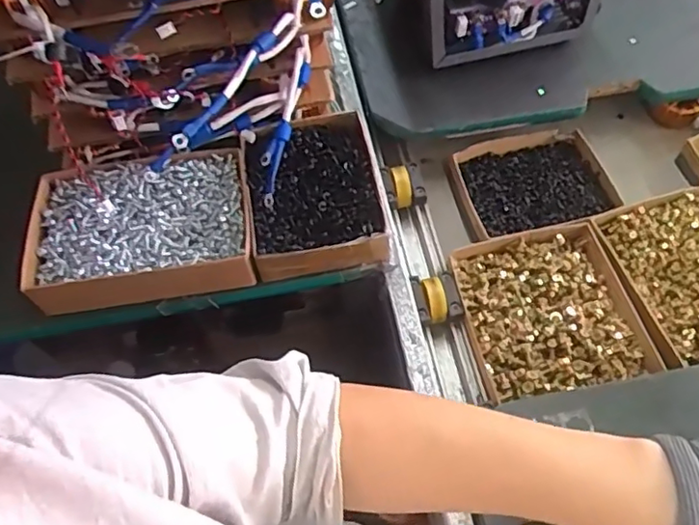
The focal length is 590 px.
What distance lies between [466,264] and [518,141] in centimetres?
19.8

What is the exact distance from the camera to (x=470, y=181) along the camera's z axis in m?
0.718

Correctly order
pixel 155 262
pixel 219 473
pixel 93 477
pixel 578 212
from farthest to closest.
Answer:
1. pixel 578 212
2. pixel 155 262
3. pixel 219 473
4. pixel 93 477

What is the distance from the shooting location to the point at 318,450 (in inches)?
13.66

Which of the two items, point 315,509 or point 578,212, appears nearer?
point 315,509

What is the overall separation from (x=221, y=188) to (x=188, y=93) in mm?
102

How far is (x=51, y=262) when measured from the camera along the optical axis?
57.8cm

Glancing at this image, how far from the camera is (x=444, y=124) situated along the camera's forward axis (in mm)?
686

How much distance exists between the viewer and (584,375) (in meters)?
0.562

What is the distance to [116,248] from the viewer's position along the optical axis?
576 mm

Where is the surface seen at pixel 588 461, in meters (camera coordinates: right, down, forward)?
(0.128, 0.107, 0.317)

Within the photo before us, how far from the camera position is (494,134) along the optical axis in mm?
718

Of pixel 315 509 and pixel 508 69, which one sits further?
pixel 508 69

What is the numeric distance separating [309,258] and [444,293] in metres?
0.143

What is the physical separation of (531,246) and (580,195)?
0.108 m

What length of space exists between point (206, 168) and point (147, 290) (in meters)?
0.141

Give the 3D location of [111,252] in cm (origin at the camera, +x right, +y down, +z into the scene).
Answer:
(-22.7, -1.0, 57.3)

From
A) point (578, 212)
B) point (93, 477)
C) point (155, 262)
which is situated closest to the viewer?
point (93, 477)

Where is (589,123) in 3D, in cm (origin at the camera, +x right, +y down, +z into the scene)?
(32.2, -18.7, 78.7)

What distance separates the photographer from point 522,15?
708 mm

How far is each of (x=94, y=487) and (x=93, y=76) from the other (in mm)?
437

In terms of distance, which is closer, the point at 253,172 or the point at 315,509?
the point at 315,509

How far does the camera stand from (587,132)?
0.788 metres
